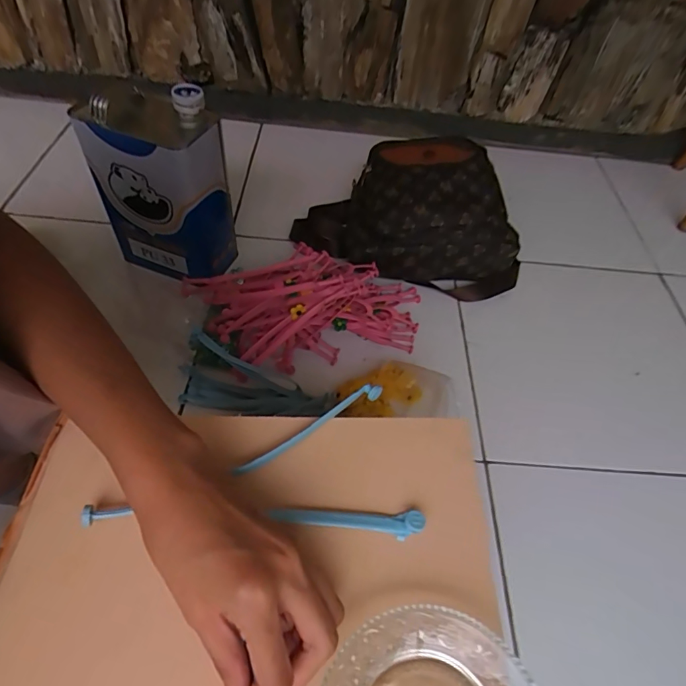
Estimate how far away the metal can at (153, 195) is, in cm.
64.7
